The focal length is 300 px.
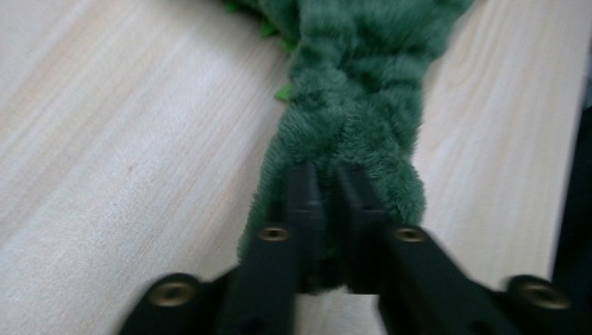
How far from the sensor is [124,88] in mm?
119

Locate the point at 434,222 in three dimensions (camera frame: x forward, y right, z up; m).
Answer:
(0.128, 0.059, -0.023)

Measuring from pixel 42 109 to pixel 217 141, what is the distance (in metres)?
0.065

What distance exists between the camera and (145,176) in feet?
0.368

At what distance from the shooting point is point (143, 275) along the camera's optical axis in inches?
4.07

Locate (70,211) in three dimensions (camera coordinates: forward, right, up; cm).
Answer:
(10.4, -7.8, -1.5)

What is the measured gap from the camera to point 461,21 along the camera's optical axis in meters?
0.161

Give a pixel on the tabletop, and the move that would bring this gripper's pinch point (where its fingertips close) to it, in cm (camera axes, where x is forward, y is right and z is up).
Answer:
(119, 133), offset (0.1, -7.7, 2.1)

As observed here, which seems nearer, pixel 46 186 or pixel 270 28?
pixel 46 186

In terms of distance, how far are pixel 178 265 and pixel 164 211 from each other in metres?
0.020

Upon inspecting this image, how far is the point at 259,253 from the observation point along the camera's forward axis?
0.201 feet

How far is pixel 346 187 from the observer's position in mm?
83

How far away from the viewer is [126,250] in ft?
0.342

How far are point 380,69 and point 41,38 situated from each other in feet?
0.437

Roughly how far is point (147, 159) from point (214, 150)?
2.5 cm

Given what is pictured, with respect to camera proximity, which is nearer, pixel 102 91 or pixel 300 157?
pixel 300 157

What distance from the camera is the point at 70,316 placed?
9.6 centimetres

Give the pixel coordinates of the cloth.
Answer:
(355, 103)

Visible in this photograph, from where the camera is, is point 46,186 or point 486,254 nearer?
point 46,186
